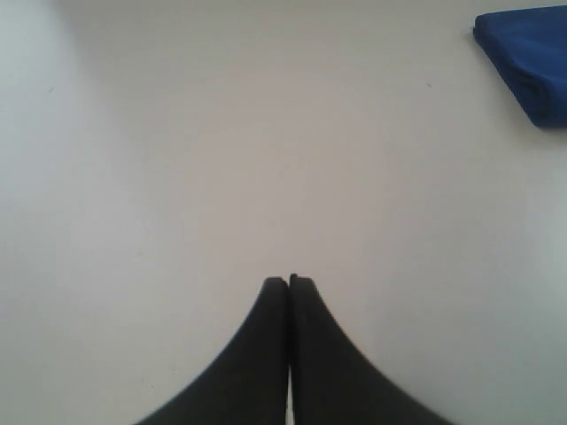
From where this photo was taken, how far away is the spot at (104,106) in centimetres?

about 40.8 cm

Would you say the spot at (481,24) is behind the spot at (181,228), depth-wise, from the camera's view?

yes

Pick the farther one: the spot at (438,274) or the spot at (550,163).

the spot at (550,163)

Quick one: depth of the spot at (412,284) in centimetres?

about 24.9 cm

I'd like the distance from the camera to the spot at (184,252). (Unit: centimetres)

about 27.7 cm

distance the spot at (481,24) and the spot at (181,228)
(Unit: centimetres)

about 34.9 cm

What distance is there between the spot at (104,106) and the spot at (184,252) in centimetres?

about 20.5 cm

how far apart the spot at (438,274) and the spot at (550,163)
(Unit: centimetres)

about 13.3 cm

